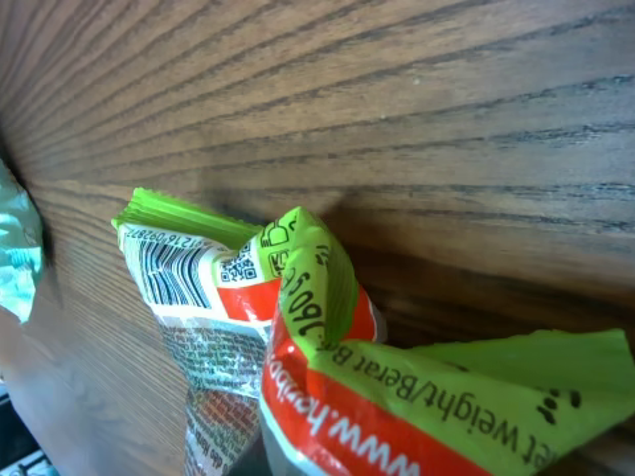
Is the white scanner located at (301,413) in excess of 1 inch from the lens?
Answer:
I can't answer that: there isn't a white scanner in the photo.
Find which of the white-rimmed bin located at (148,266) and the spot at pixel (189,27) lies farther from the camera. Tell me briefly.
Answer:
I don't see the white-rimmed bin anywhere in the frame.
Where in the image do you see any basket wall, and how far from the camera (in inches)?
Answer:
I can't find the basket wall in this picture.
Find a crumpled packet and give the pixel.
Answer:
(434,385)
